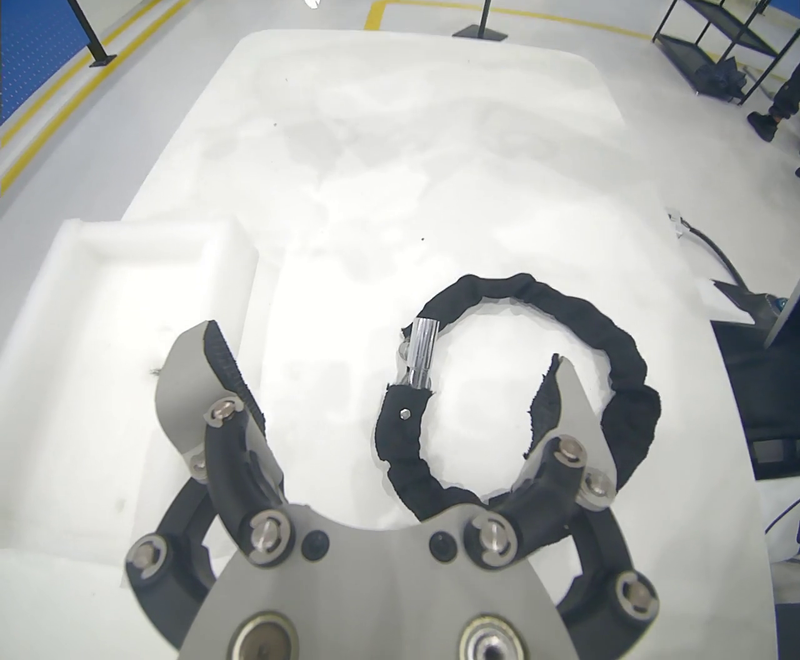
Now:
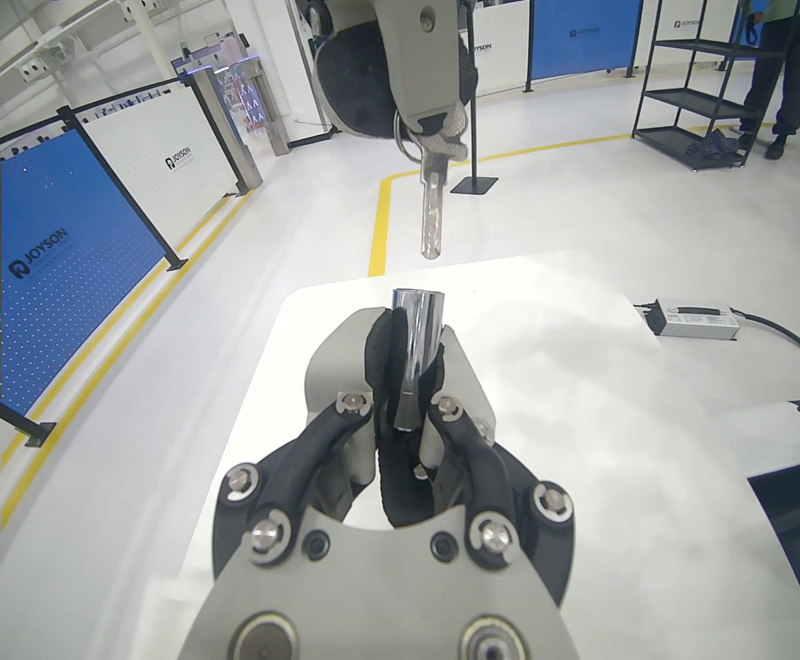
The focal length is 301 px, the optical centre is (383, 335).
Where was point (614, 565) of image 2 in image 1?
[550, 270]
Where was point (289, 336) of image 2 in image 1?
[246, 69]
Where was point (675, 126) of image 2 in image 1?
[695, 45]
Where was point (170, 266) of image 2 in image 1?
[94, 61]
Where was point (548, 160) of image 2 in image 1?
[564, 34]
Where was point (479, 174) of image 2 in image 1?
[488, 24]
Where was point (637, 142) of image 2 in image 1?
[656, 48]
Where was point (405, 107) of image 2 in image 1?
out of view
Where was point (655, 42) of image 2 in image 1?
out of view
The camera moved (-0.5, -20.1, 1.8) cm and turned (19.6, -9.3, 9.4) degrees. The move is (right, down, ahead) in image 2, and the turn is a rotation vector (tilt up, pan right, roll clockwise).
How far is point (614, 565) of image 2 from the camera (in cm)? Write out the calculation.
Same point in image 1: (550, 270)
Lens distortion: too large to triangulate
Depth ≈ 24.5 cm
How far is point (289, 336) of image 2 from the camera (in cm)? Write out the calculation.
Same point in image 1: (246, 69)
Lens distortion: too large to triangulate
Depth ≈ 54.5 cm
